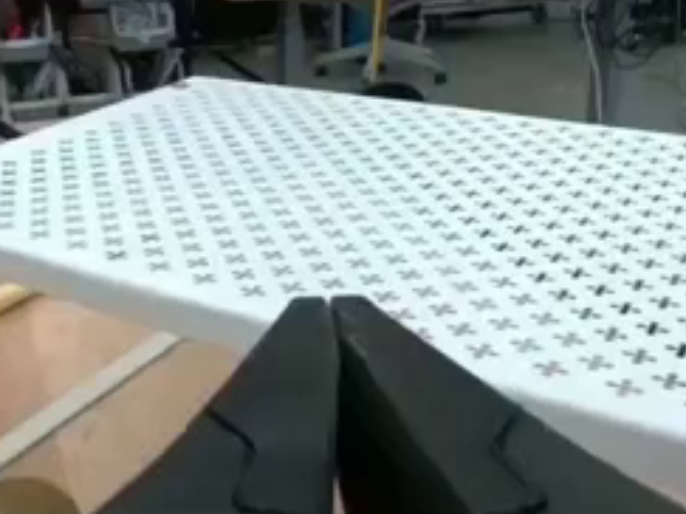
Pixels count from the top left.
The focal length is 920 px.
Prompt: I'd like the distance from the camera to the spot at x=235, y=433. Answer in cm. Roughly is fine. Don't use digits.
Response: Seven centimetres.

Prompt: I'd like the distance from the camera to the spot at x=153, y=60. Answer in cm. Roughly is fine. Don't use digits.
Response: Two hundred thirty-three centimetres.

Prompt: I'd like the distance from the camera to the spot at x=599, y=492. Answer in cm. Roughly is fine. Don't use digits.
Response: Six centimetres.

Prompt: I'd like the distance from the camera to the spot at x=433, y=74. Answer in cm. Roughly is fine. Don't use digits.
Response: Four hundred twenty centimetres.

